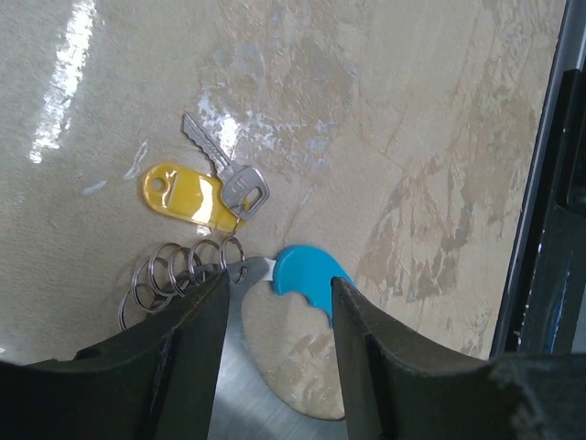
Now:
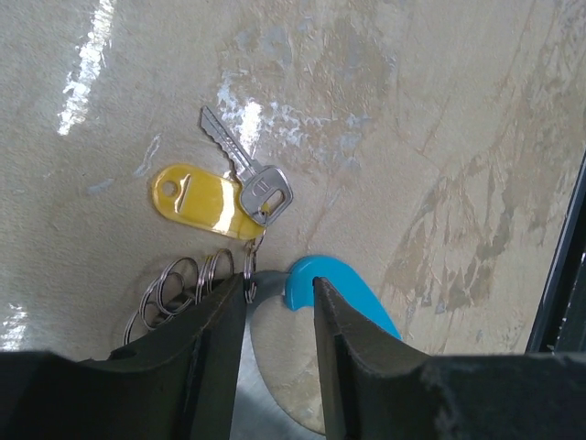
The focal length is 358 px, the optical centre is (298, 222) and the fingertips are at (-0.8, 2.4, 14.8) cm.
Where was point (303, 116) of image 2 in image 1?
[276, 123]
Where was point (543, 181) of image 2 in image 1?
[497, 178]
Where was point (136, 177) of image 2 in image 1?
[127, 179]
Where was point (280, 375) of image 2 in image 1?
[265, 362]
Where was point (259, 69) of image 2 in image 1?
[235, 81]
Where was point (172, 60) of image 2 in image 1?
[157, 75]
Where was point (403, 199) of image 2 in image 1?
[370, 196]
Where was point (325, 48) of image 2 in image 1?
[293, 62]
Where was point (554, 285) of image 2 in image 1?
[516, 274]
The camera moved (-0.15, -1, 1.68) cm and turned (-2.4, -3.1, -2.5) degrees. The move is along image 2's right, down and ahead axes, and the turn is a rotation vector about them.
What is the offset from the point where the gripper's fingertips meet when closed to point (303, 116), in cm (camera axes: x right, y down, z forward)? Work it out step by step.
Match in image 1: (276, 123)
Lens distortion: small
Corrected for the turn = (276, 123) rotated by (2.4, 3.1, 2.5) degrees = (300, 106)
Parallax in y = 106 - 116 = -10 px
Pixels from centre = 106 - 222 = -116 px
Depth = (focal length · move down - pixels from centre · move ahead) / parallax = (358 · (-1) - (-116) · 1.68) / (-10) = (-358 - (-194.88)) / (-10) = -163.12 / (-10) = 16.3 cm
Right of the camera = (x - centre x) · depth / focal length = (303 - 298) · 16.3 / 358 = 0.2 cm
Down from the camera = (y - centre y) · depth / focal length = (116 - 222) · 16.3 / 358 = -4.8 cm
Offset = (right, down, depth) - fingertips = (0.2, -4.8, 16.3) - (-0.8, 2.4, 14.8) = (1.0, -7.2, 1.5) cm
Is that point where the fingertips would close? no
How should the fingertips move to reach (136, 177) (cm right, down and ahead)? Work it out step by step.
Match in image 1: (127, 179)
Lens distortion: small
Corrected for the turn = (127, 179) rotated by (2.4, 3.1, 2.5) degrees = (152, 158)
Parallax in y = 158 - 177 = -19 px
Pixels from centre = 158 - 222 = -64 px
Depth = (focal length · move down - pixels from centre · move ahead) / parallax = (358 · (-1) - (-64) · 1.68) / (-19) = (-358 - (-107.52)) / (-19) = -250.48 / (-19) = 13.2 cm
Right of the camera = (x - centre x) · depth / focal length = (136 - 298) · 13.2 / 358 = -6.0 cm
Down from the camera = (y - centre y) · depth / focal length = (177 - 222) · 13.2 / 358 = -1.7 cm
Offset = (right, down, depth) - fingertips = (-6.0, -1.7, 13.2) - (-0.8, 2.4, 14.8) = (-5.2, -4.1, -1.6) cm
Is that point where the fingertips would close? no
